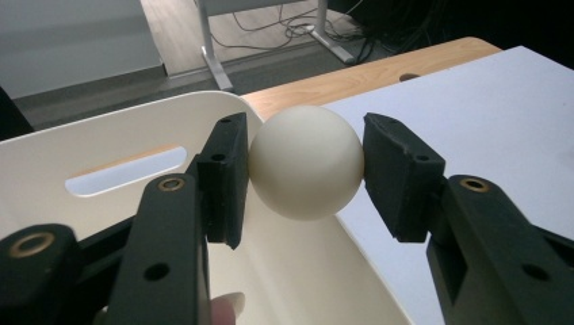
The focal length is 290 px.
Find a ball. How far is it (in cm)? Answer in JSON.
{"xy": [306, 161], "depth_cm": 10.5}
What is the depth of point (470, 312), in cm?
6.1
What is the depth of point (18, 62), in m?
1.420
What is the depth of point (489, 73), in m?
0.511
